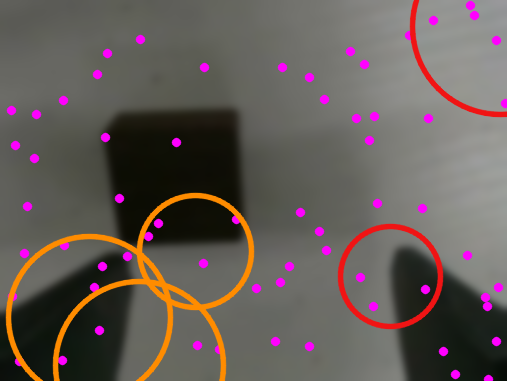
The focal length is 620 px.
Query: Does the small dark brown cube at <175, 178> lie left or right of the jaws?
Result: left
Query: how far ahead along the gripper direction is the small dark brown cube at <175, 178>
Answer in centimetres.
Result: around 1.0 cm
